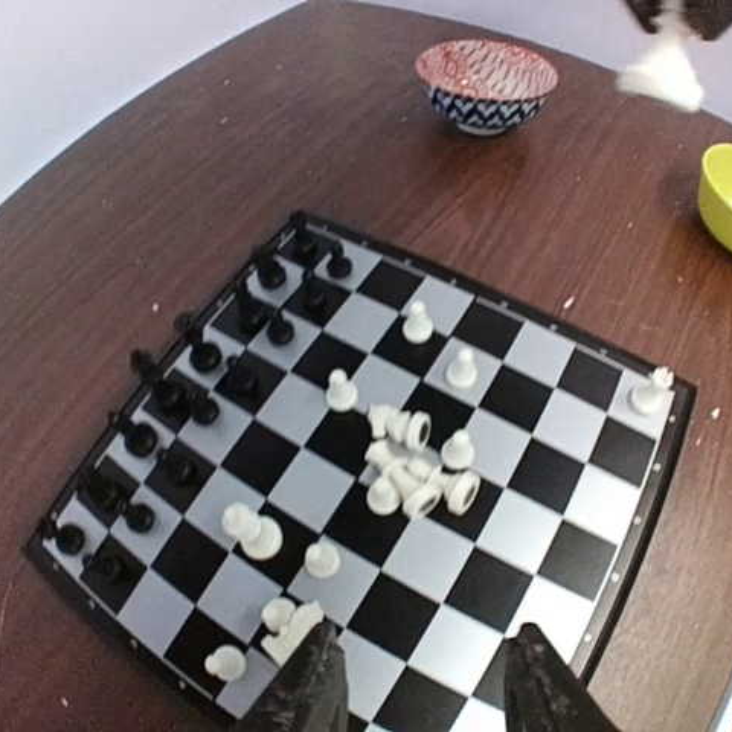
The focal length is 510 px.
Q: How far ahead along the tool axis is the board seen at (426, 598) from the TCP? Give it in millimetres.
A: Approximately 93 mm
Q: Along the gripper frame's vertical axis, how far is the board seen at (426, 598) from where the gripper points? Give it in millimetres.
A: 90 mm down
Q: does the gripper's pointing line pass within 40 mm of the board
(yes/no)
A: No
